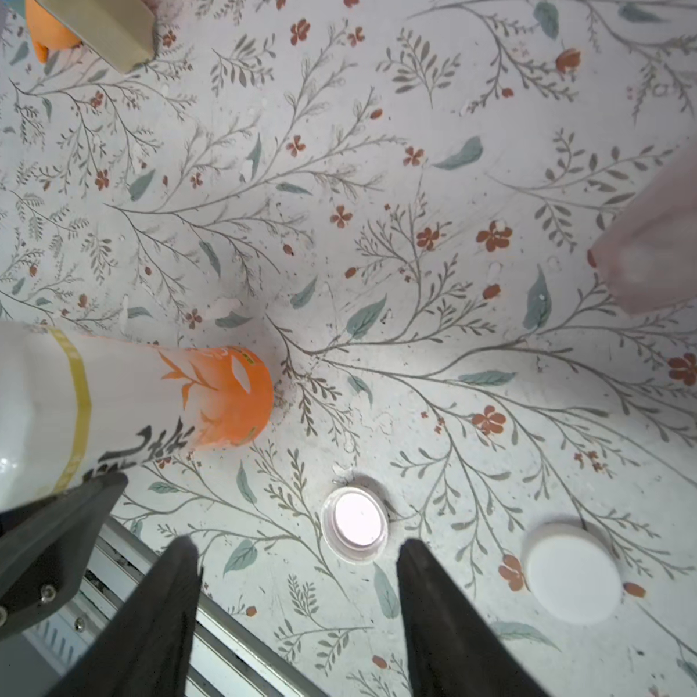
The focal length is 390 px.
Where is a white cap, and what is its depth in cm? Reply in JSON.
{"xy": [574, 582], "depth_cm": 18.5}
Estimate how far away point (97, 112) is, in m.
0.365
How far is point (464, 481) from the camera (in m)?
0.217
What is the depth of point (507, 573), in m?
0.206
